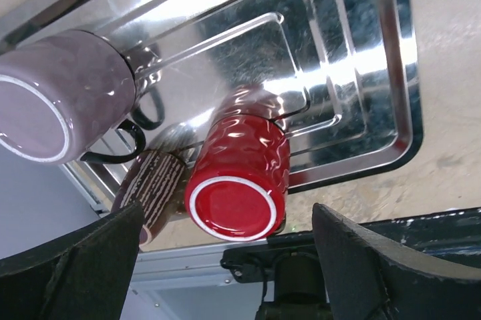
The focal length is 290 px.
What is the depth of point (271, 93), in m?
0.256
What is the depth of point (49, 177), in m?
0.374
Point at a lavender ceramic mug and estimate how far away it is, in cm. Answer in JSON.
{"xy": [52, 93], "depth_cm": 18.7}
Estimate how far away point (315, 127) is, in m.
0.269
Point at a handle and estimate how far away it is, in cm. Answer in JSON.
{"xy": [91, 157], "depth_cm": 23.4}
